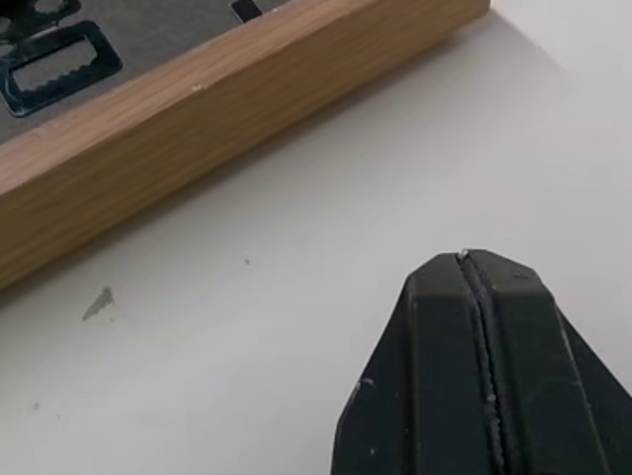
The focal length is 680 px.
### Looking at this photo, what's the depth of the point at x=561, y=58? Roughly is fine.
Its depth is about 143 mm.

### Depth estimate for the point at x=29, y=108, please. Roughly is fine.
The point at x=29, y=108 sits about 127 mm away.

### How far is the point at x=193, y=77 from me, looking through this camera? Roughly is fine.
Depth: 119 mm.

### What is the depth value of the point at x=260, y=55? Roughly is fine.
119 mm or so.

